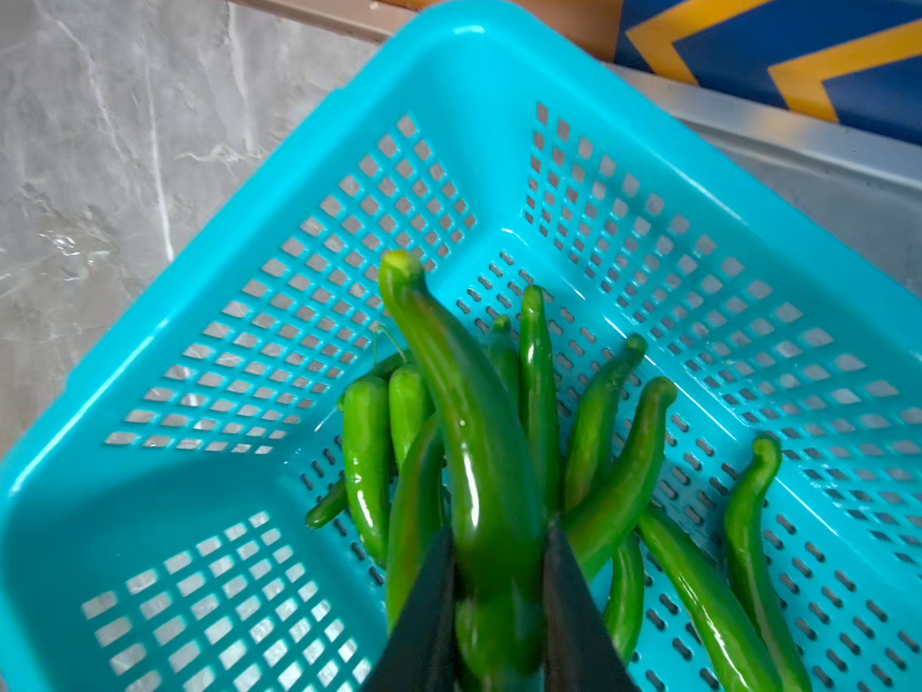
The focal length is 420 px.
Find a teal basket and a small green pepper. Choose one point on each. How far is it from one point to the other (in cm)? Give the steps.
Teal basket: pixel (151, 572), depth ≈ 16.4 cm
Small green pepper: pixel (739, 657), depth ≈ 15.6 cm
Difference in the image plane ≈ 23.0 cm
Depth difference = 16.4 - 15.6 = 0.8 cm
Straight-line distance = sqrt(difference in the image plane^2 + depth difference^2) = sqrt(23.0^2 + 0.8^2) = 23.0 cm
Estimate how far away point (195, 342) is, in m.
0.156
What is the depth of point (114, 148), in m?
0.301
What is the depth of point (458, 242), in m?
0.227
